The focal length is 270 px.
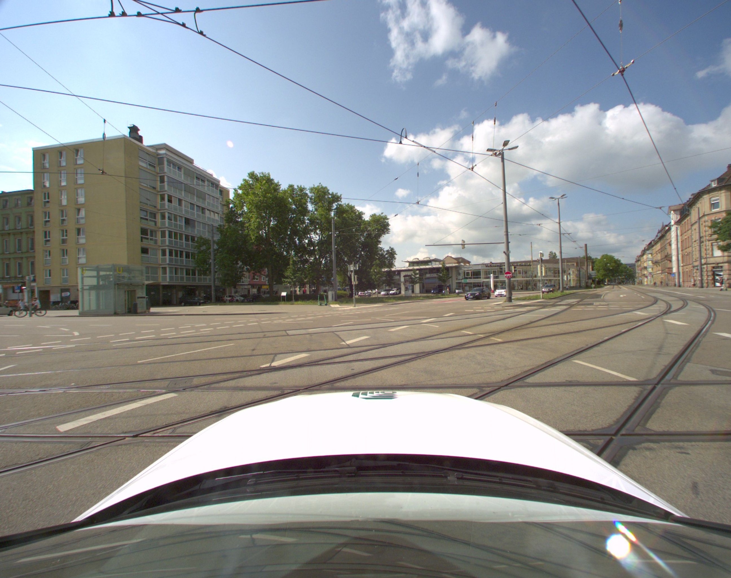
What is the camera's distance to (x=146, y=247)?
38911 millimetres

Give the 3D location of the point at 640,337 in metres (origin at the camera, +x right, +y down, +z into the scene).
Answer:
(7.28, 1.33, 7.37)

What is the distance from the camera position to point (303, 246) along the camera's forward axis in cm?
4175

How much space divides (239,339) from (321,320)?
5496mm

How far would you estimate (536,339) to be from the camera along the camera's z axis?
25.0 feet

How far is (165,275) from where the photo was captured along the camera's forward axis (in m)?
41.1

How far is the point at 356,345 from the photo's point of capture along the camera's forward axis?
302 inches

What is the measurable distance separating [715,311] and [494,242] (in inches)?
550

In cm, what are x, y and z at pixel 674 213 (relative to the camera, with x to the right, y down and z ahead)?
(6918, -1657, 6221)

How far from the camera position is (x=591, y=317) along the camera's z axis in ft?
39.7

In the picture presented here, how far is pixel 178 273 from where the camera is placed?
42435 millimetres

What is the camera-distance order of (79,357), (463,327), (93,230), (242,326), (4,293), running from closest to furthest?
(79,357) → (463,327) → (242,326) → (93,230) → (4,293)

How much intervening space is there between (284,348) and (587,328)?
9.65 metres

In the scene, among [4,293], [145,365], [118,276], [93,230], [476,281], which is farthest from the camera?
[476,281]

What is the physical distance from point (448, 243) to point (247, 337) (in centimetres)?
2276

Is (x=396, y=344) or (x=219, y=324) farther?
(x=219, y=324)

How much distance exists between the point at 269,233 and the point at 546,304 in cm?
3813

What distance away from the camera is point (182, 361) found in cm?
636

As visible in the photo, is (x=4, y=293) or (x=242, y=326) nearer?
(x=242, y=326)

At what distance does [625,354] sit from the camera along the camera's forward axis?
18.7 feet

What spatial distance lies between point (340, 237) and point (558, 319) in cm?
3703

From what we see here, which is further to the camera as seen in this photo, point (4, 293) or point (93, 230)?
point (4, 293)

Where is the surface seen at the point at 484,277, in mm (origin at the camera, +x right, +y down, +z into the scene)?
(29820, -2433, 71698)
